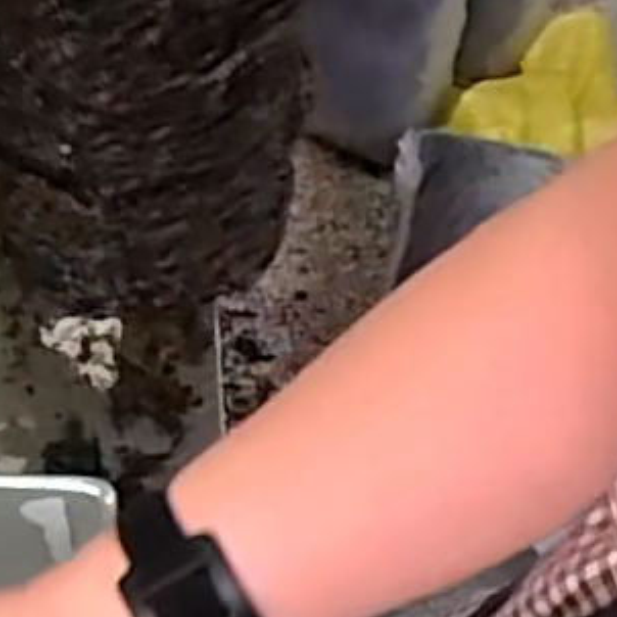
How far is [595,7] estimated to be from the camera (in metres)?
2.04

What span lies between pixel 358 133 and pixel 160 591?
4.385ft

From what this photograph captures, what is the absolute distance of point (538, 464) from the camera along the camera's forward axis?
15.81 inches

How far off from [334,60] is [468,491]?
119.7 centimetres

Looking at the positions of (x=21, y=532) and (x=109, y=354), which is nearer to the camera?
(x=21, y=532)

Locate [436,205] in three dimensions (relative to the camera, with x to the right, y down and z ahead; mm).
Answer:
(147, -120, 1529)

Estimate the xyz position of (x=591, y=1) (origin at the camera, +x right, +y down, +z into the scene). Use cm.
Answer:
(43.0, -47.1, 203.9)

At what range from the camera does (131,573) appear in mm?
413

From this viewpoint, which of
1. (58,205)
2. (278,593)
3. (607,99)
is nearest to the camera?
(278,593)

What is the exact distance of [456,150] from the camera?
1567mm

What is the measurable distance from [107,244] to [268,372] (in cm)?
82.3

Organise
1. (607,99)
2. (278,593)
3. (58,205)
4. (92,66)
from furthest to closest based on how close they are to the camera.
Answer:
(607,99), (58,205), (92,66), (278,593)

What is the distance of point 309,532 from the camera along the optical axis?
15.84 inches

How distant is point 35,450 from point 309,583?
402mm

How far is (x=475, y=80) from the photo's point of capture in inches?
70.23

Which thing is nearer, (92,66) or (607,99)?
(92,66)

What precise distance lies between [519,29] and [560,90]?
102mm

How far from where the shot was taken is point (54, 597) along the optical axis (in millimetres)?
411

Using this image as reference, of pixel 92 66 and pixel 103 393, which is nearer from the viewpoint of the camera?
pixel 92 66

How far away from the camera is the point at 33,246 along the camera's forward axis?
80.9 centimetres

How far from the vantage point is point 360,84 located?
5.261 ft

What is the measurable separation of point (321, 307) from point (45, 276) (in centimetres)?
84.4

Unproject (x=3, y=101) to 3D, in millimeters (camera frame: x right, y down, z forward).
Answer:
(-176, -120, 731)
